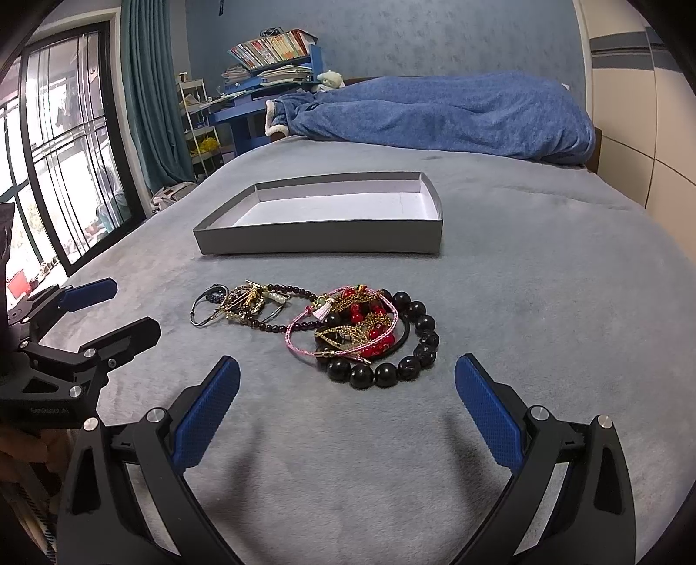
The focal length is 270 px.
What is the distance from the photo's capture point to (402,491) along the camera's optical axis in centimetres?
9.9

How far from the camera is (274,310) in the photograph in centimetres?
22.0

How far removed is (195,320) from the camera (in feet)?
0.712

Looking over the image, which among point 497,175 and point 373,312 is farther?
point 497,175

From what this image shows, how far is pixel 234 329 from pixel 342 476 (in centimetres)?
14.5

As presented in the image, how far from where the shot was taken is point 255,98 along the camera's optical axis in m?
1.294

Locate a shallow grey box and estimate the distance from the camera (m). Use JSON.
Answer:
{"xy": [322, 241], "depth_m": 0.278}

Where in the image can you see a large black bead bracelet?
(387, 372)

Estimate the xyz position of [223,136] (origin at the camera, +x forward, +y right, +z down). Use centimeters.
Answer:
(188.7, -105.0, -128.6)

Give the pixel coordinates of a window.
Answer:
(57, 144)

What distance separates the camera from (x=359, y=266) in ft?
0.859

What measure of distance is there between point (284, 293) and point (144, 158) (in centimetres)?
206.3

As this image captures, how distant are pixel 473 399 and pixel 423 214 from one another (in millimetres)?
295

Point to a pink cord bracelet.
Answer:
(300, 346)

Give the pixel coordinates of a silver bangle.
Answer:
(201, 320)

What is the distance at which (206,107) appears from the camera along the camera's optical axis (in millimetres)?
1277

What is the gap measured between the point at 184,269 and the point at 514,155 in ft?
3.342

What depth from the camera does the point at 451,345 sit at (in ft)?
0.565

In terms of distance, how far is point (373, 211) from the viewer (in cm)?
36.3

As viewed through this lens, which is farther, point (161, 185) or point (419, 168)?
point (161, 185)

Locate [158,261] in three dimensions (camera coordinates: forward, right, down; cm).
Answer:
(32.5, -27.4, -3.4)

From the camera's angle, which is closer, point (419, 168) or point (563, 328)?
point (563, 328)
